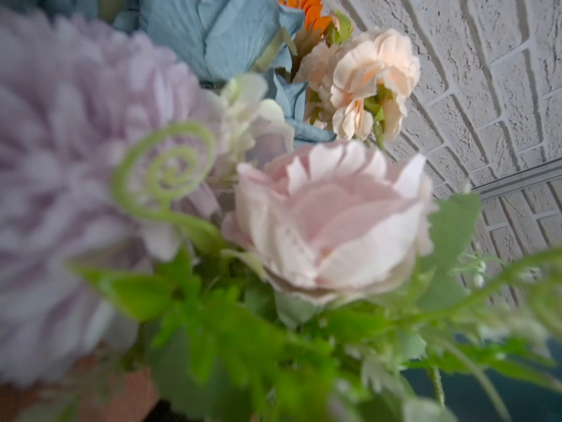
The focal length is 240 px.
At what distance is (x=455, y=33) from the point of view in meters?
0.334

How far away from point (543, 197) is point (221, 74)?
85.7 cm

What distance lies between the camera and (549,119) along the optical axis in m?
0.482

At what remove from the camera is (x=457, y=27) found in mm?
327

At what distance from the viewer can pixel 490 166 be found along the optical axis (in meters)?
0.615

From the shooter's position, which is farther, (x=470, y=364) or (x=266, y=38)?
(x=266, y=38)

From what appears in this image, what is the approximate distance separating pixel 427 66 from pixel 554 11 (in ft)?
0.453

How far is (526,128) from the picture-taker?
504mm

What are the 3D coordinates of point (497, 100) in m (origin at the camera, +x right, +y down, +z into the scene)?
(0.382, -0.182, 0.435)

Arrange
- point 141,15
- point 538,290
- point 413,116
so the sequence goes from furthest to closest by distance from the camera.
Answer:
point 413,116 > point 141,15 > point 538,290

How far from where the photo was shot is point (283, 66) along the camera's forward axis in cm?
12.9

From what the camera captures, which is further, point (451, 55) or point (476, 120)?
point (476, 120)

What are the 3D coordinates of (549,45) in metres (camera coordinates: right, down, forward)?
(0.381, -0.219, 0.356)

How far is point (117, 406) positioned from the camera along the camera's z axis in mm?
122

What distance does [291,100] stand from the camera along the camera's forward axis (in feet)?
0.418

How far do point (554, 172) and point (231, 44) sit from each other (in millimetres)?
851

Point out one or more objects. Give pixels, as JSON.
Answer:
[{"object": "lilac bloom", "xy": [27, 175]}, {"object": "pink bloom", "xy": [330, 219]}]

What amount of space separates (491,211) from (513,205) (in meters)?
0.045
